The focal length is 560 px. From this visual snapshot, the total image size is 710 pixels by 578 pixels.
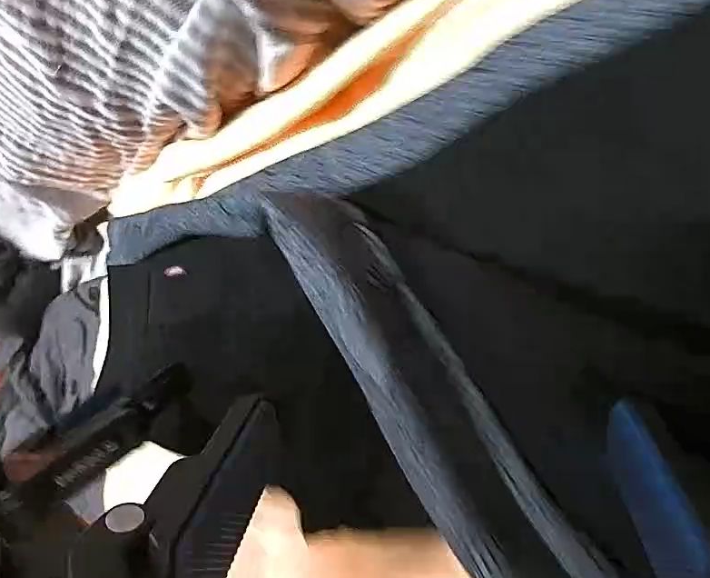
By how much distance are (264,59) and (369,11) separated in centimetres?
7.7

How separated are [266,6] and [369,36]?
62mm

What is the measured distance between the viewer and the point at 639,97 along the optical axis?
6.65 inches

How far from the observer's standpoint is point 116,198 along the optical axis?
21.72 inches

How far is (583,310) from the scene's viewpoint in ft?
0.59

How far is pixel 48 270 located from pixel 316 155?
749 mm

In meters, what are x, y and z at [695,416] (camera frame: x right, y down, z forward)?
(0.101, 0.040, 0.143)

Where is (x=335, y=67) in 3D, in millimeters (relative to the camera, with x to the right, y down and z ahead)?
(-14, -129, 313)

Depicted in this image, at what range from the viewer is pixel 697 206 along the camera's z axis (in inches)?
5.91

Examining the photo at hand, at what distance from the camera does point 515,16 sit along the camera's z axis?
0.22 metres

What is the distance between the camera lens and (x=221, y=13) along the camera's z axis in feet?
0.95

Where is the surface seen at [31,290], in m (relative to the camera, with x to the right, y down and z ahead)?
(-0.560, 0.010, 0.847)

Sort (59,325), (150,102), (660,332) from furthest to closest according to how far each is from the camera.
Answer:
1. (59,325)
2. (150,102)
3. (660,332)

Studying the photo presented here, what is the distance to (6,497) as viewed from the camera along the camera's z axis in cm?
21.5

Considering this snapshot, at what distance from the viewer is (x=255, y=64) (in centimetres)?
33.3

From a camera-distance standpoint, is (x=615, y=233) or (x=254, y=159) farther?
(x=254, y=159)

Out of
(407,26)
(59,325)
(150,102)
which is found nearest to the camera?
(407,26)

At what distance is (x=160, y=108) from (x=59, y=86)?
8.6cm

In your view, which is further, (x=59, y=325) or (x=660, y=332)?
(x=59, y=325)

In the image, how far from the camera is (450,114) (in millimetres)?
240

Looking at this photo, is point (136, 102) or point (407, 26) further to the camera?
point (136, 102)

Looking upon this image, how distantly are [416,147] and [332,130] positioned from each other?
0.09m

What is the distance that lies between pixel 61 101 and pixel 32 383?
0.63m
